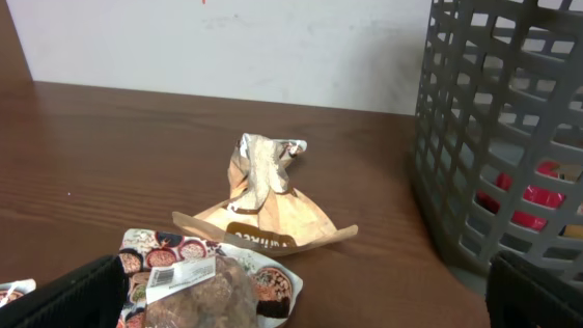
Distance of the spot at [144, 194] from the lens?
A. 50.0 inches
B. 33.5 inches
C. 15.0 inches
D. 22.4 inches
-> C
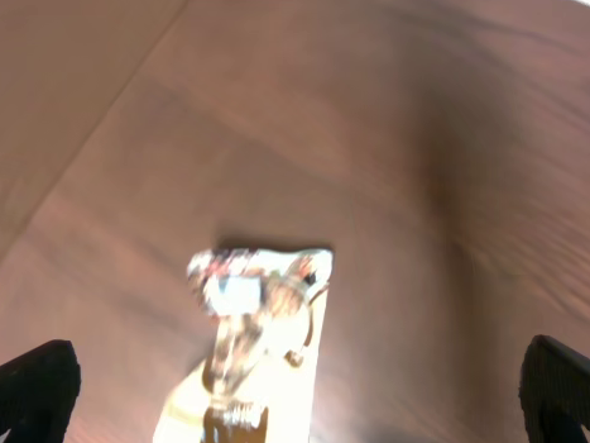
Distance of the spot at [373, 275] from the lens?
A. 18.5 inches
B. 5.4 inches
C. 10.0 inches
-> A
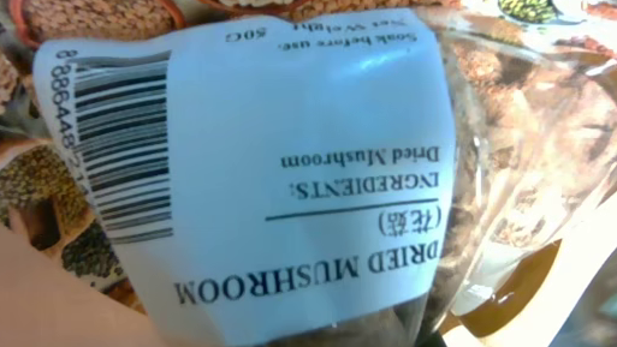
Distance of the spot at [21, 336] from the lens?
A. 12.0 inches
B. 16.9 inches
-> B
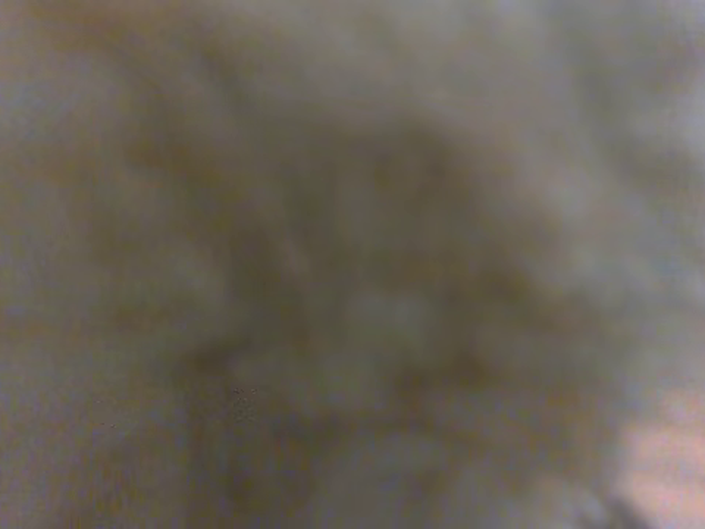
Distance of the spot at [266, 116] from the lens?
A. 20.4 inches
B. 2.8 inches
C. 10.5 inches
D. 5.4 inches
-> B
